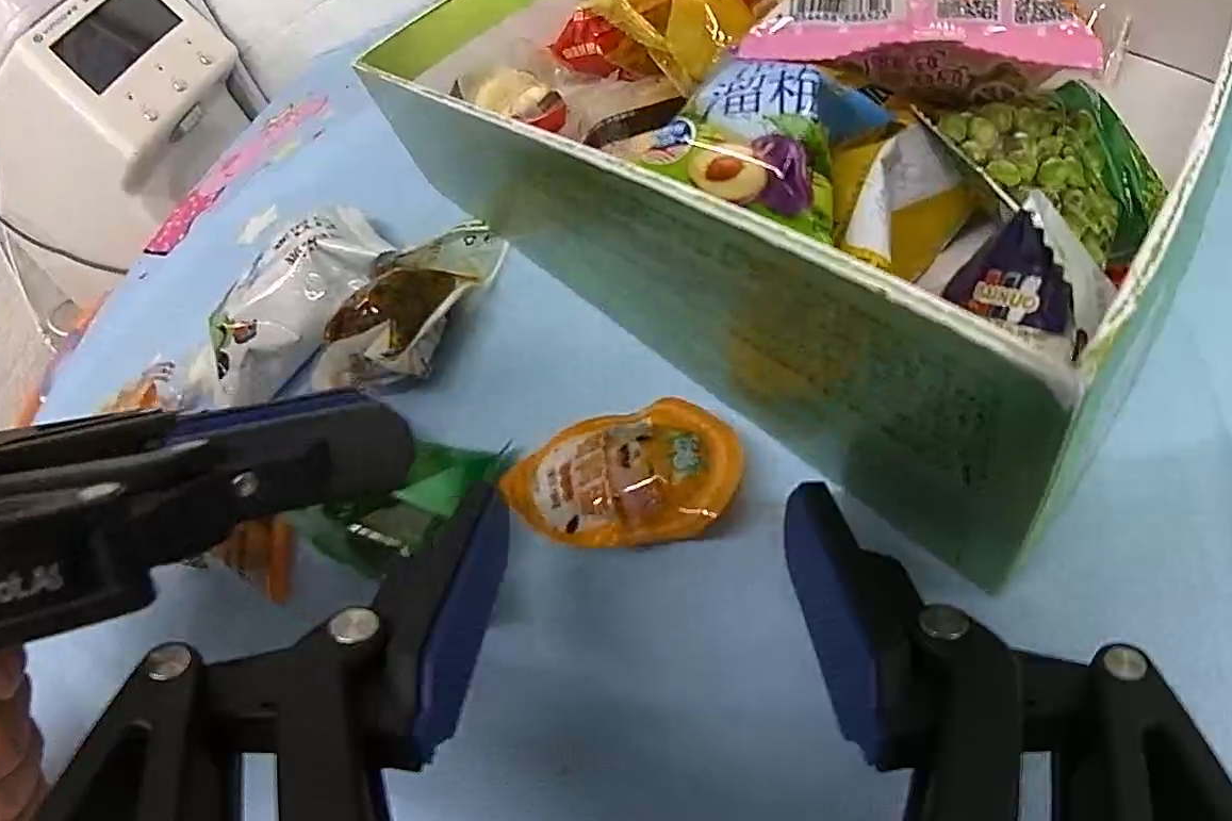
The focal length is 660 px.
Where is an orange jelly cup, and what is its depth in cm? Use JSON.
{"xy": [621, 478], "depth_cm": 12.8}
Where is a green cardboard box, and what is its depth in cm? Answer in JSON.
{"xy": [776, 324], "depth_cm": 9.6}
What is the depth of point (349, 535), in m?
0.14
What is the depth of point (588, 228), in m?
0.14
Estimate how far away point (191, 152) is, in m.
0.62
